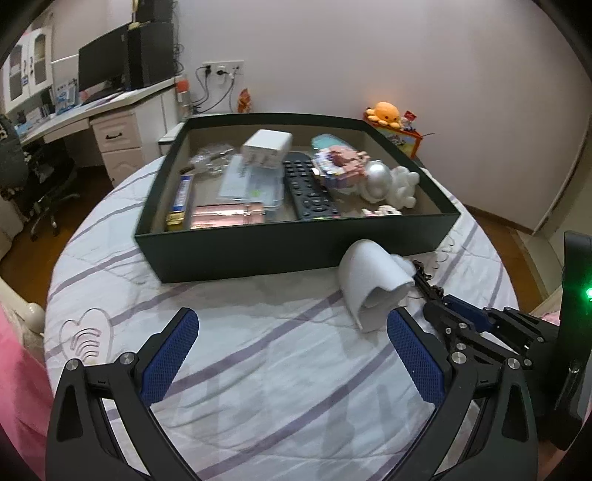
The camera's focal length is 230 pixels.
Operator: Order the surface at x=477, y=210 and the white pipe fitting at x=370, y=285 by distance to the camera: which is closest?
Robot: white pipe fitting at x=370, y=285
Operator: Depth estimate for the surface at x=276, y=330, please. (Unit: millimeters) Just the number.
Robot: 149
Operator: Judging from the image, how far is the white pipe fitting at x=370, y=285 from the surface at x=345, y=155? (Unit: millimeters) Just the number.
Robot: 147
Operator: Let me know the depth of the surface at x=369, y=296. (Unit: millimeters) Just the number.
Robot: 156
Operator: Which has the larger distance to the camera, the surface at x=345, y=155 or the surface at x=404, y=94?
Robot: surface at x=404, y=94
Operator: Work out how far the surface at x=228, y=211 is from the camera's viewpoint. (Unit: millimeters) Just the number.
Robot: 160
Operator: how far away is the surface at x=382, y=125 from the camera in this shot
(Unit: millimeters) Just the number.
Robot: 1014
